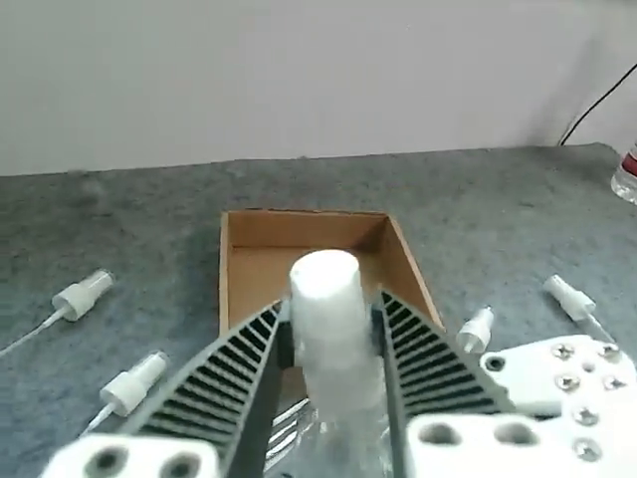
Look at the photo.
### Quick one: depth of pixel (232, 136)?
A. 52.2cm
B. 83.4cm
A

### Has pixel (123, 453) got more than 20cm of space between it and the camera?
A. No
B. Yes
A

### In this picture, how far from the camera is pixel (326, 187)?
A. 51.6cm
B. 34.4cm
A

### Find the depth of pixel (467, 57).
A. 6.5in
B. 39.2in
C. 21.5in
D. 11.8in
C

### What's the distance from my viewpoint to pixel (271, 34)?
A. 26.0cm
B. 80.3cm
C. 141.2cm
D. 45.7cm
D

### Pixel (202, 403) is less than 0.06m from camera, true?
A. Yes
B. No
B

